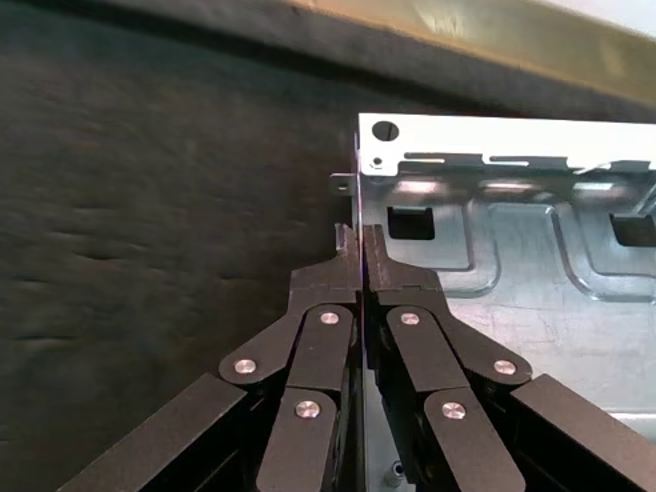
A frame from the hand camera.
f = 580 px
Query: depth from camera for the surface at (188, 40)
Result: 18.0 centimetres
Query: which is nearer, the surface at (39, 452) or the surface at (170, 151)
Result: the surface at (39, 452)
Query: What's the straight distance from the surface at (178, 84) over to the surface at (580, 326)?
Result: 14.0 centimetres
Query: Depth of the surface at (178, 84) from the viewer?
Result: 17.4 centimetres
